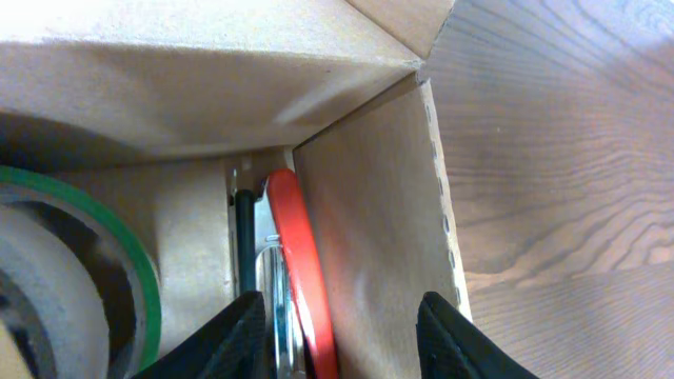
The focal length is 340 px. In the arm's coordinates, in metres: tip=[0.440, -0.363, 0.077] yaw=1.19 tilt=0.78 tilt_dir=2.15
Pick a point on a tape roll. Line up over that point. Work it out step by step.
Tape roll: pixel (26, 185)
Where the gripper would land: (265, 286)
Gap right in the image ≈ -0.075 m
Gap up in the image ≈ 0.031 m
Image right, in the arm's axes = (cos(yaw), sin(yaw)) = (cos(1.19), sin(1.19)) = (0.372, 0.928)
Image up, in the arm's axes = (-sin(yaw), cos(yaw)) = (-0.928, 0.372)
Move = gap right × image right + gap up × image up = -0.075 × (0.372, 0.928) + 0.031 × (-0.928, 0.372) = (-0.057, -0.058) m
Goal = tip + move = (0.440, -0.363) + (-0.057, -0.058) = (0.383, -0.421) m
Length of the move = √((-0.057)² + (-0.058)²) = 0.081 m
Lined up to begin with (within 0.02 m)? 0.081 ≥ 0.02, so no
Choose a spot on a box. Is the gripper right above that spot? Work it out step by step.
Box: pixel (164, 94)
Where the gripper would land: (265, 286)
Gap right in the image ≈ -0.048 m
Gap up in the image ≈ 0.054 m
Image right, in the arm's axes = (cos(yaw), sin(yaw)) = (cos(1.19), sin(1.19)) = (0.372, 0.928)
Image up, in the arm's axes = (-sin(yaw), cos(yaw)) = (-0.928, 0.372)
Move = gap right × image right + gap up × image up = -0.048 × (0.372, 0.928) + 0.054 × (-0.928, 0.372) = (-0.068, -0.024) m
Goal = tip + move = (0.440, -0.363) + (-0.068, -0.024) = (0.372, -0.387) m
Length of the move = √((-0.068)² + (-0.024)²) = 0.072 m
Lined up (within 0.02 m)? 0.072 ≥ 0.02, so no
